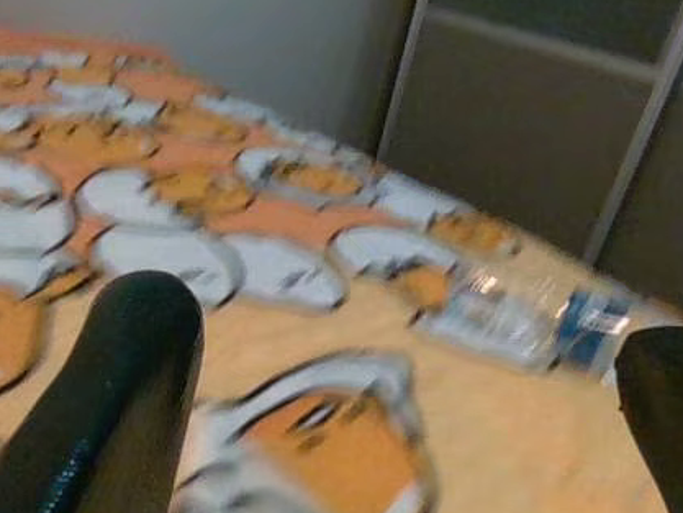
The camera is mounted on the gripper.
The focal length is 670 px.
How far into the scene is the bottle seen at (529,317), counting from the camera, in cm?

60.2 cm

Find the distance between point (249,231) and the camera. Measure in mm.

639 mm

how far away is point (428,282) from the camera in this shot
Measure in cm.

62.1 cm

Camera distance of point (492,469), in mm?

399 mm

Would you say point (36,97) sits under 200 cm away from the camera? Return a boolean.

True

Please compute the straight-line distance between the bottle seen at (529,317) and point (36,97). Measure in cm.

67.6 cm

